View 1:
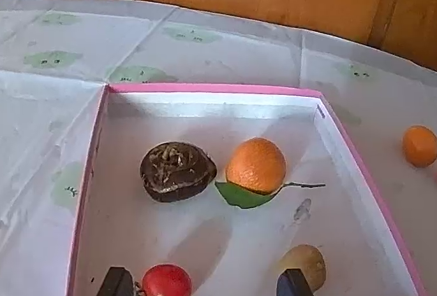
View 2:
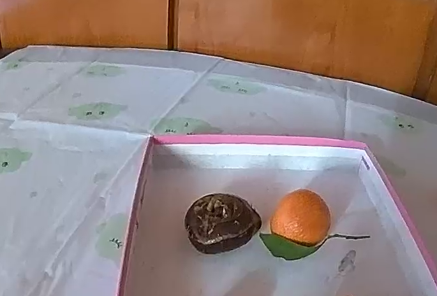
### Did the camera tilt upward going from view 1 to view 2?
yes

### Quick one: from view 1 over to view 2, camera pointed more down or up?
up

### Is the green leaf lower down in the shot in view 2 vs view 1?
yes

